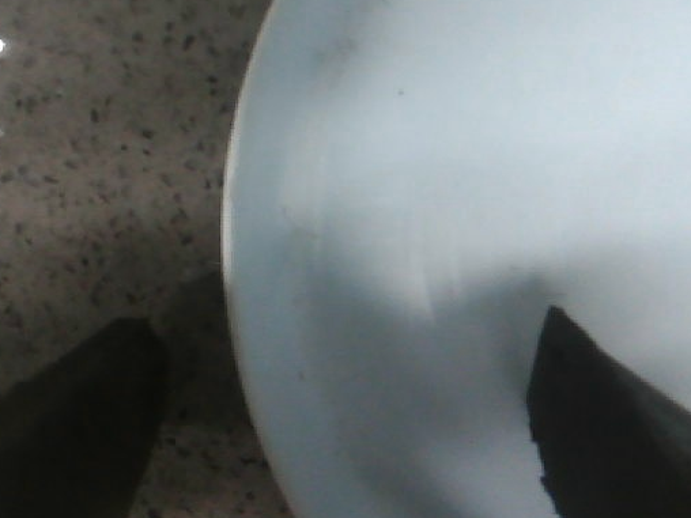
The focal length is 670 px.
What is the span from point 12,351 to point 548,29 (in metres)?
0.118

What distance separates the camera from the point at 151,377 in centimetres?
11.2

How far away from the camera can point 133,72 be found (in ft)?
0.408

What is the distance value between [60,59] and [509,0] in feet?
0.279

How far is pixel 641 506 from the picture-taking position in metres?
0.085

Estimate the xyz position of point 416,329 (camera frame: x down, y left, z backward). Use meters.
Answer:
(0.014, -0.014, -0.129)

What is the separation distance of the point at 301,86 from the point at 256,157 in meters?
0.015

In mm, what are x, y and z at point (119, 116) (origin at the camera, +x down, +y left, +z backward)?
(-27, 42, -125)

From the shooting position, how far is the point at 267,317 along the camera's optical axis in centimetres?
12.2

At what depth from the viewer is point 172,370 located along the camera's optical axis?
12.7 centimetres

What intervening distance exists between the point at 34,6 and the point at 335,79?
58 mm

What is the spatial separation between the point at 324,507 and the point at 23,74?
0.097 m

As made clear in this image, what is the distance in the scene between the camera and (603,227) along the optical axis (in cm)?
12.9

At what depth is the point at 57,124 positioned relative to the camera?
0.124m

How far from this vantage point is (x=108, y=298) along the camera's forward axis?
0.127 meters

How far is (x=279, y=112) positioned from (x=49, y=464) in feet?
0.216

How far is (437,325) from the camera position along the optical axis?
129mm

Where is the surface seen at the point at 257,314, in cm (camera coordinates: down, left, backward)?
(1.0, 1.6, -12.1)
